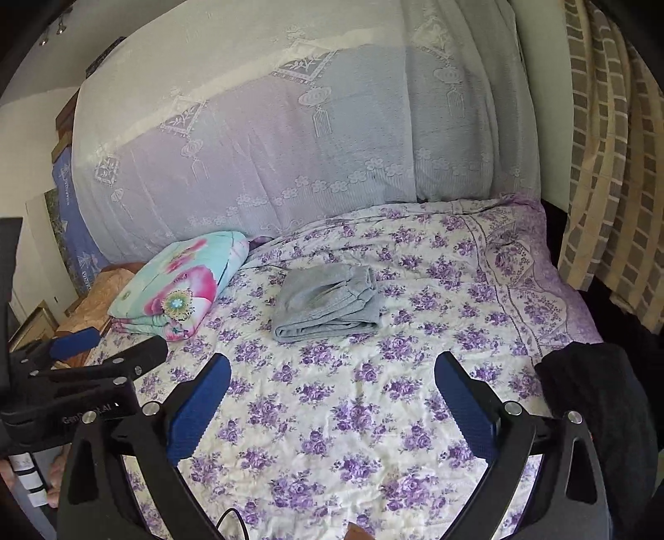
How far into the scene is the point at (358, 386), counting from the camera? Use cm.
40.2
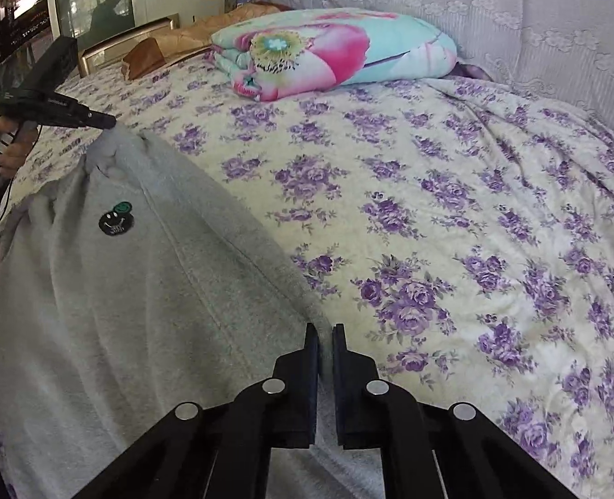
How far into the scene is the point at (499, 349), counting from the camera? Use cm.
17.5
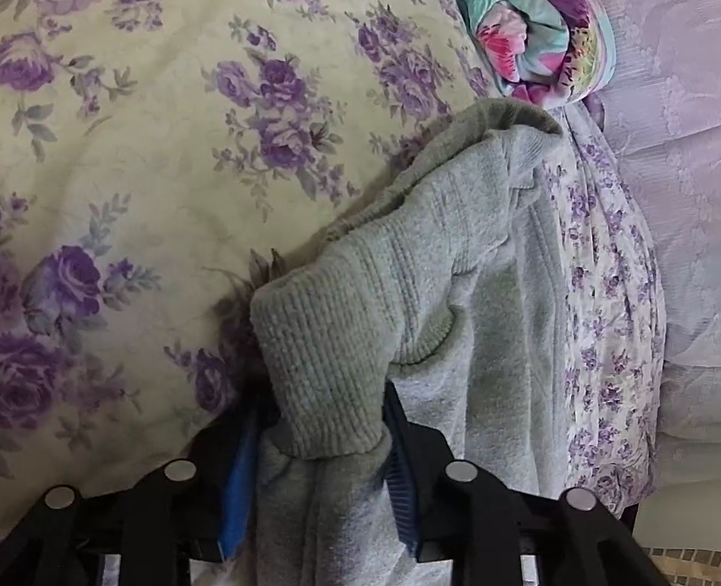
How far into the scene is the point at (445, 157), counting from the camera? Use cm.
16.6
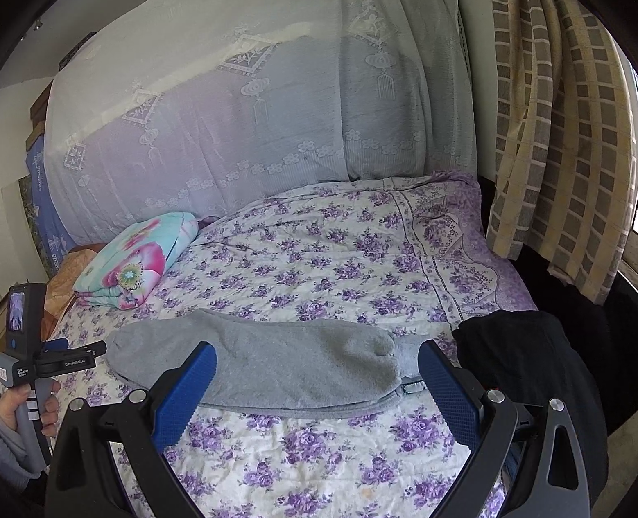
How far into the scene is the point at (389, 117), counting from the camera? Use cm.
63.9
